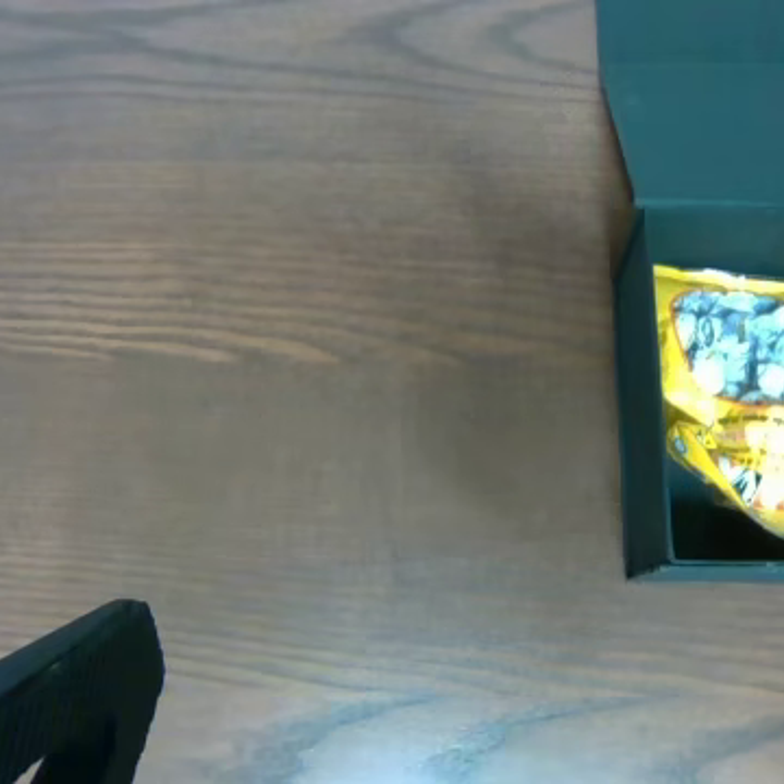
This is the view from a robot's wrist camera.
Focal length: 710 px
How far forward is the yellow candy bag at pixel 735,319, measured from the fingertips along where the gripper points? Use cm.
29.3 cm

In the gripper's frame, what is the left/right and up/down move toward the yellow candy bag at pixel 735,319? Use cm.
Right 14.1 cm / down 6.1 cm

